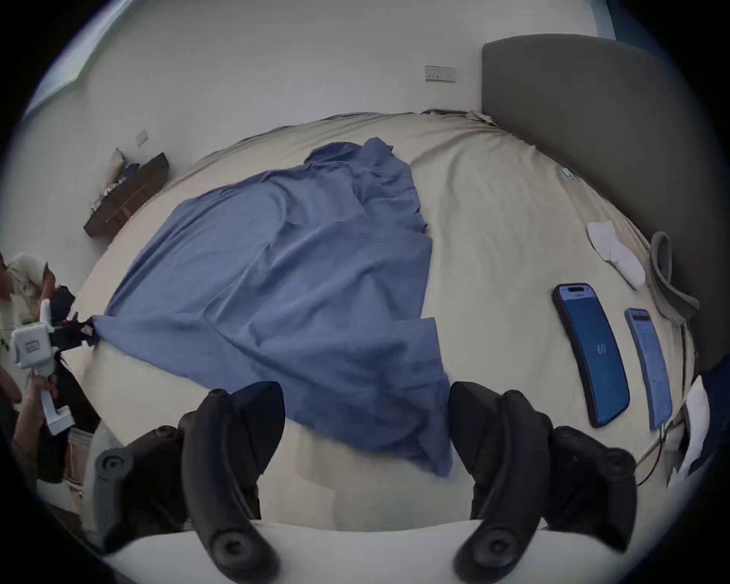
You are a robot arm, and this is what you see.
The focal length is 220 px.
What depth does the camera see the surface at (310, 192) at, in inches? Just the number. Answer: 13.1
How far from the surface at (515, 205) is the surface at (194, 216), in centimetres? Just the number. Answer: 64.0
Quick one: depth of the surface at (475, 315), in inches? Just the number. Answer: 6.7
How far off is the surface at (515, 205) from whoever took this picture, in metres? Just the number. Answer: 0.268
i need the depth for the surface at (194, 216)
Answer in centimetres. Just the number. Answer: 37.9
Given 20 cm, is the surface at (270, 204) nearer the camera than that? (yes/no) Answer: No
